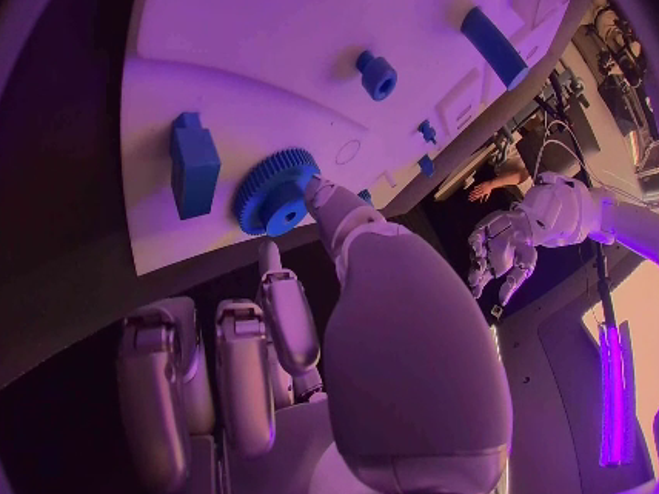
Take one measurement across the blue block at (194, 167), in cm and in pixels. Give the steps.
Actual size ≈ 3.3 cm
Opposite edges: (192, 112), (197, 215)
Size in the image = sqrt((197 - 192)^2 + (215 - 112)^2) = 103 px
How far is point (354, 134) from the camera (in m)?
0.140
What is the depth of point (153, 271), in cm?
12.3
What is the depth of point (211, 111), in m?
0.065
